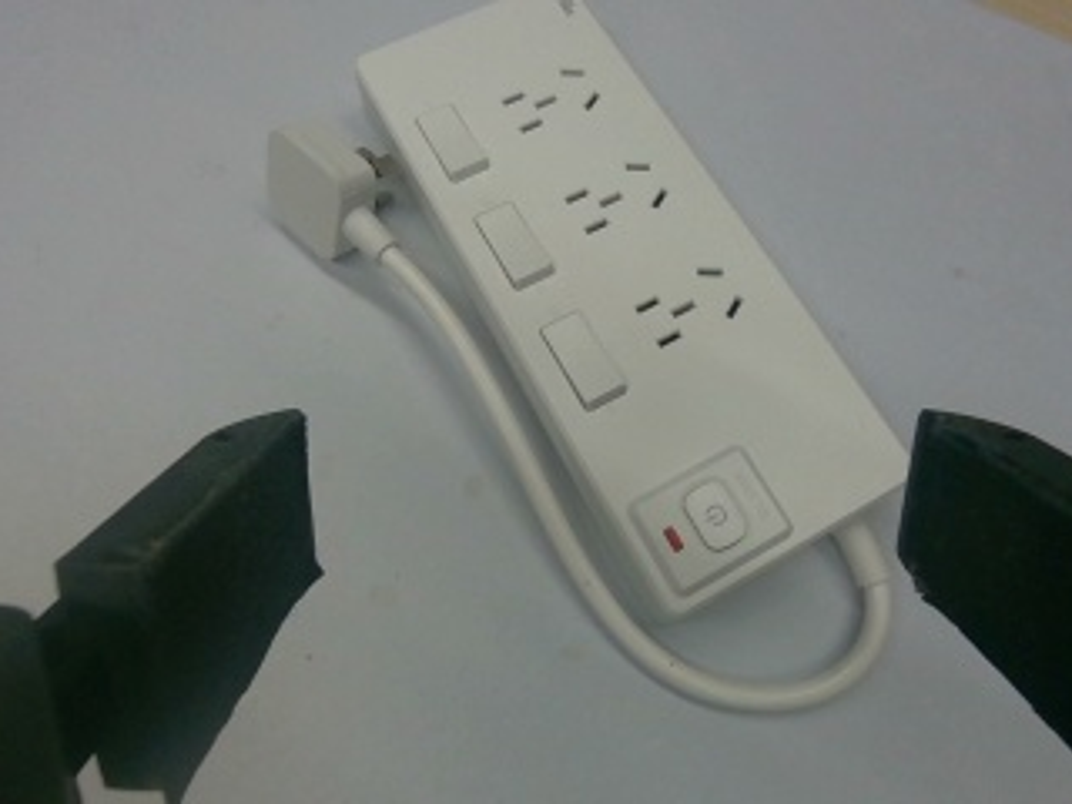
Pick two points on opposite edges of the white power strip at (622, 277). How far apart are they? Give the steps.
Real size ~ 8.8 cm
Edges: (507, 358), (727, 205)
Size in pixels = sqrt((727 - 507)**2 + (358 - 205)**2) = 268 px
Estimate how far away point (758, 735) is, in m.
0.207
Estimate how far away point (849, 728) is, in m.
0.208
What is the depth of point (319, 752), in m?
0.203
